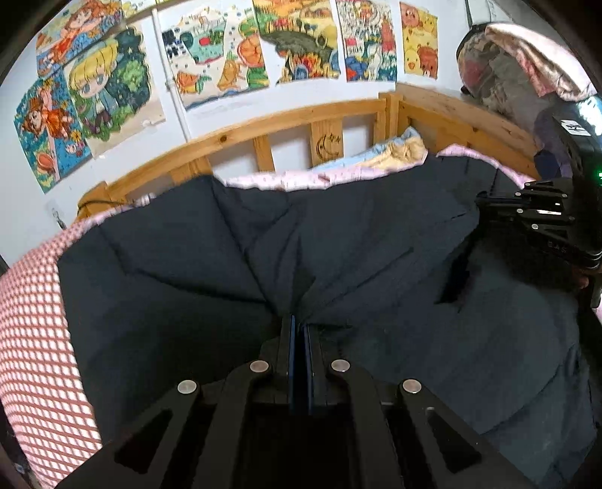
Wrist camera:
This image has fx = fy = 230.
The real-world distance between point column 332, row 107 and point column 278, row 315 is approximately 72 centimeters.
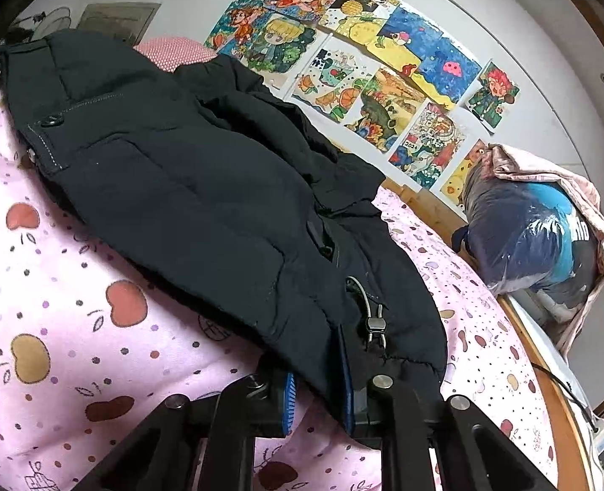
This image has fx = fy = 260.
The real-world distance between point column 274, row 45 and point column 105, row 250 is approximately 126 centimeters.
